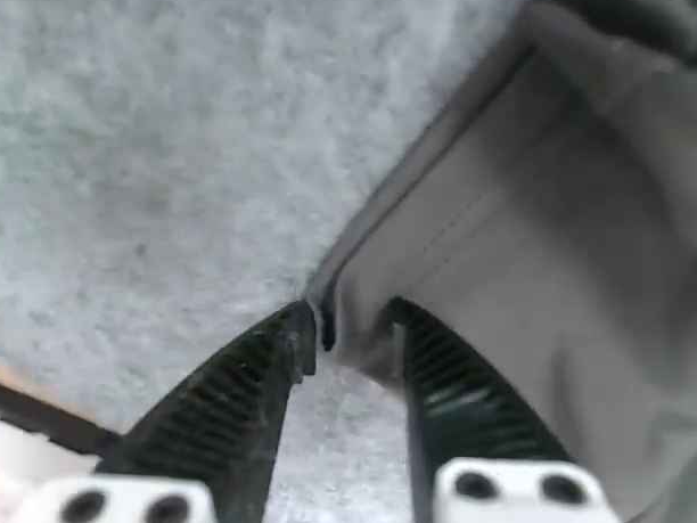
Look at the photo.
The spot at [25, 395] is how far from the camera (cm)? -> 14.7 centimetres
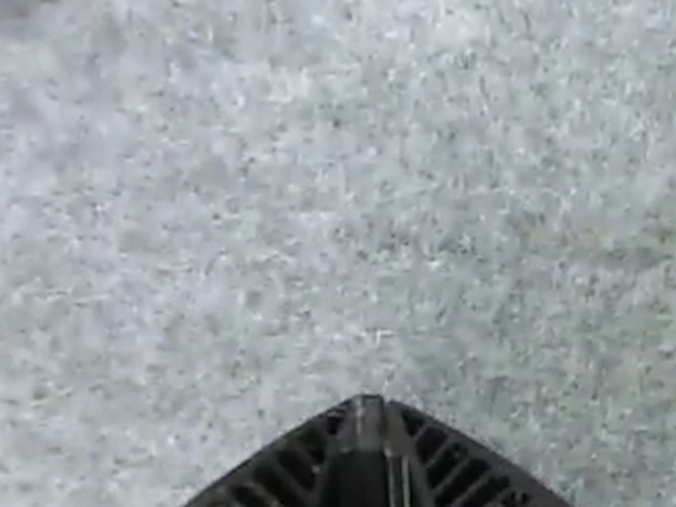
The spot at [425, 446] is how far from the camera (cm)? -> 11.6 centimetres
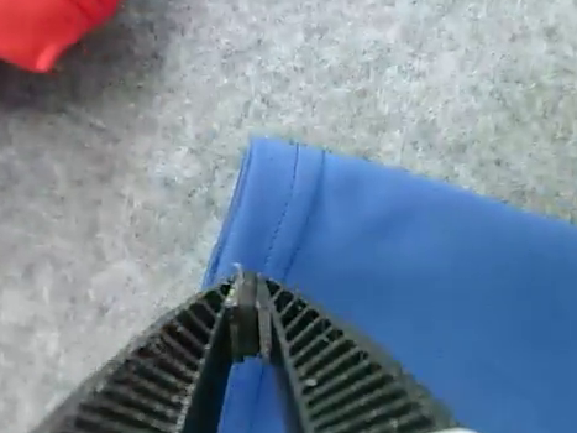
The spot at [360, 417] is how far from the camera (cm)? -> 8.5 centimetres
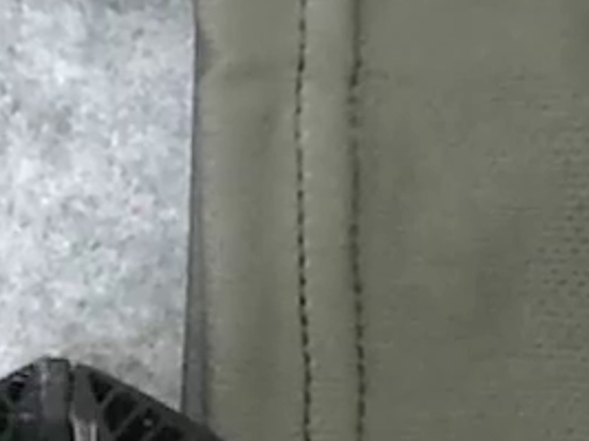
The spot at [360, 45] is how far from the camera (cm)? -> 12.0 centimetres
